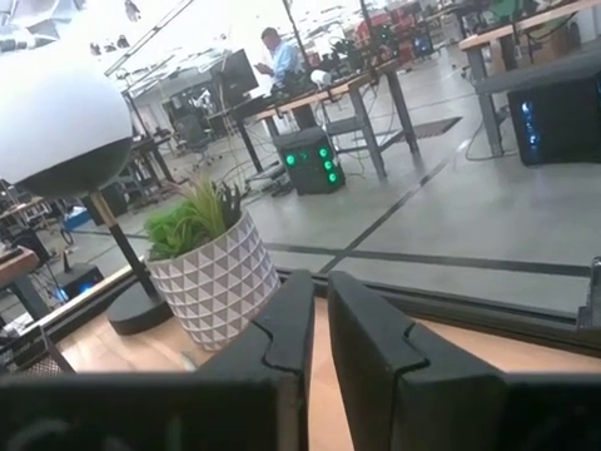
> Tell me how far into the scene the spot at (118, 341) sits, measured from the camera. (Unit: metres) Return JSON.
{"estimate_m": 0.59}
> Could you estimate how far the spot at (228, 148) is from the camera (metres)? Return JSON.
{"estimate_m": 3.99}
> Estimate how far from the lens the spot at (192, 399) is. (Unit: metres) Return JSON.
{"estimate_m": 0.03}
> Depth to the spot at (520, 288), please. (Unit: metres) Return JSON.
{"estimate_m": 1.66}
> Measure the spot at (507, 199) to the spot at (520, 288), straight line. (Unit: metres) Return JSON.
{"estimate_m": 0.85}
